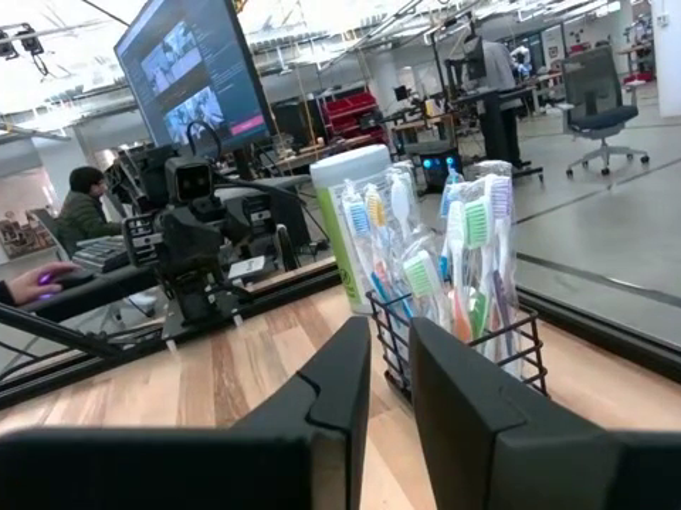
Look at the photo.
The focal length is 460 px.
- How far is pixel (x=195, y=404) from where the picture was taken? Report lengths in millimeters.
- 529 mm
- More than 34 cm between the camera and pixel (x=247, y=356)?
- yep
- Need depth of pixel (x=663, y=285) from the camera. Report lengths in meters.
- 2.110 m
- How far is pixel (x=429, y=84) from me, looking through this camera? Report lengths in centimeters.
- 563.1 cm
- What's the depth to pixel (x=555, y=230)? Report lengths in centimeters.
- 315.0 cm
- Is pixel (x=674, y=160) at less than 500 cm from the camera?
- yep
